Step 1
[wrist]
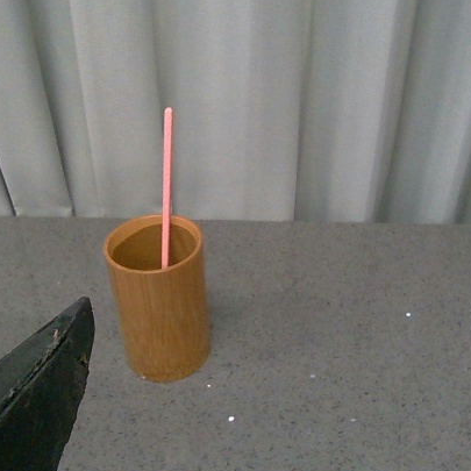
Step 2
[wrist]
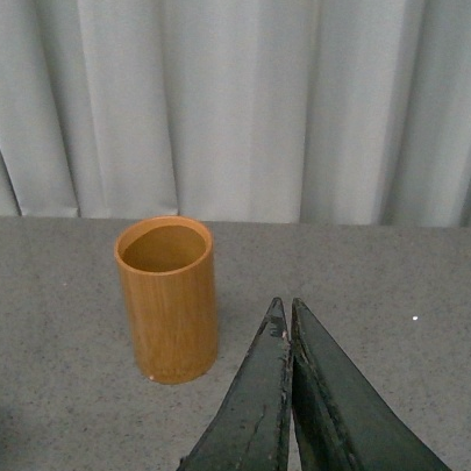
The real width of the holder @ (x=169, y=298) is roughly seven centimetres.
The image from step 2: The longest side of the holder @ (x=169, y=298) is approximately fifteen centimetres.
